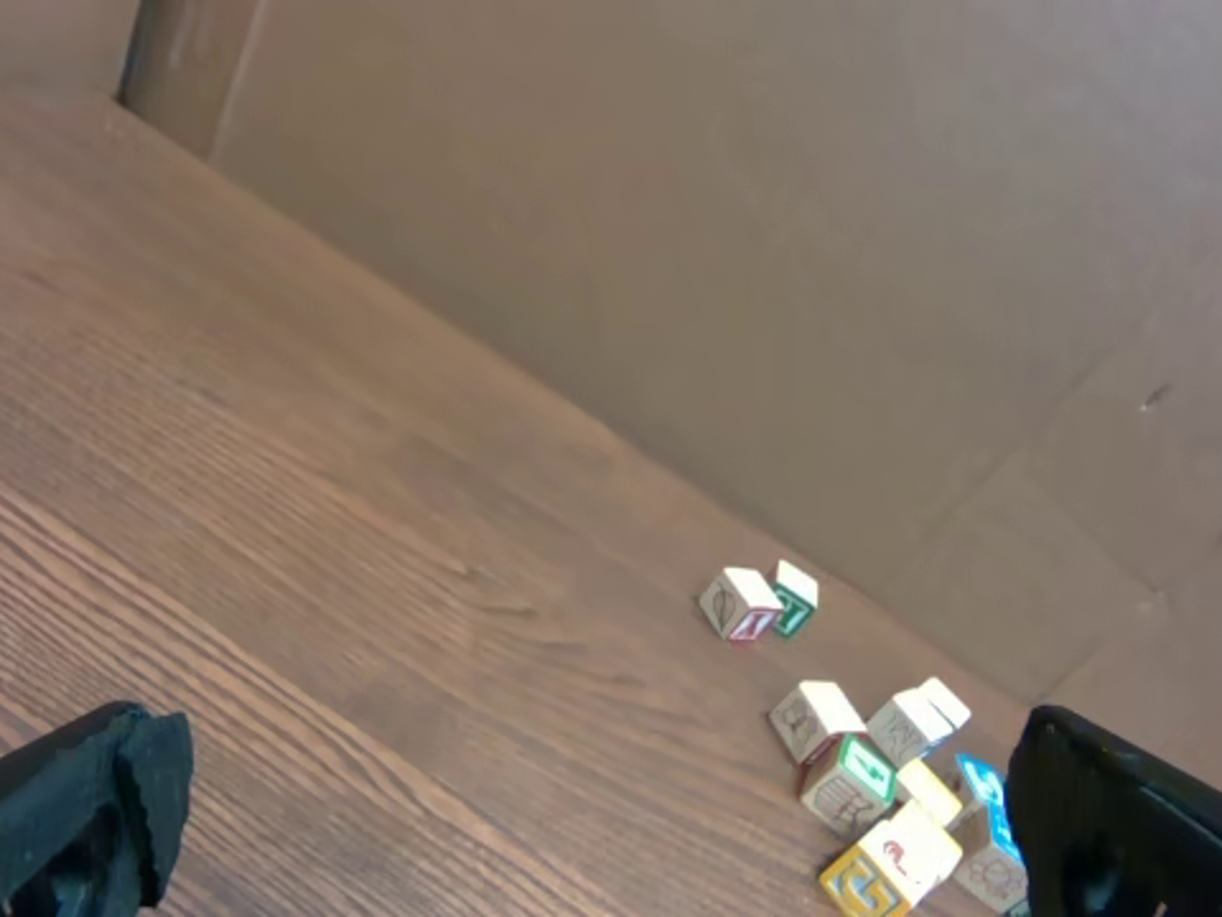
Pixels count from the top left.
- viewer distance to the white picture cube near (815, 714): 41.2 cm
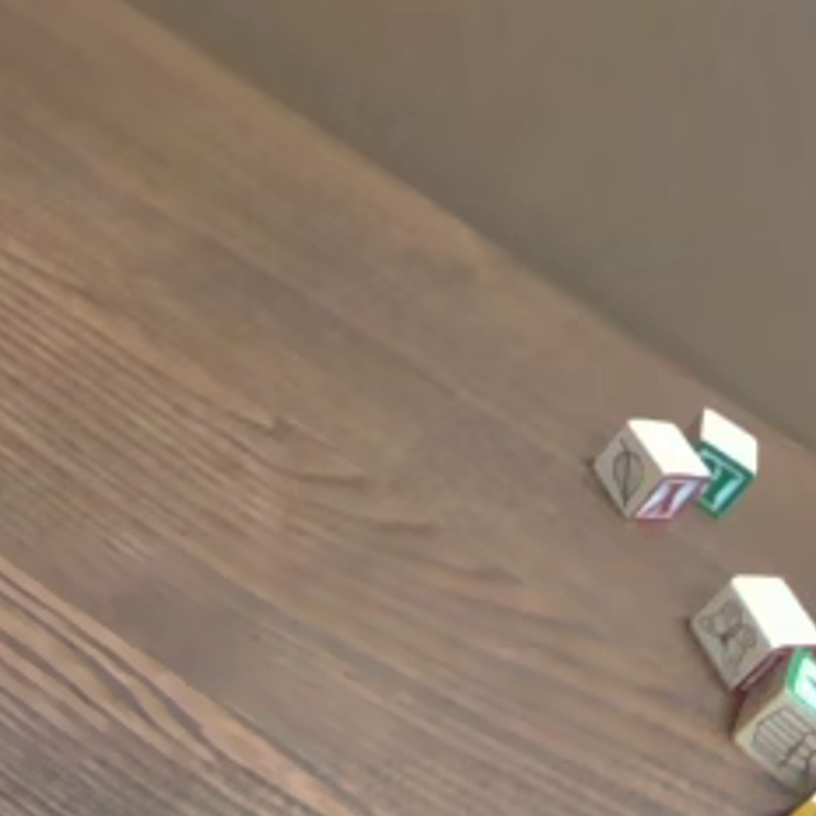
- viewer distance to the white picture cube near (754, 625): 41.1 cm
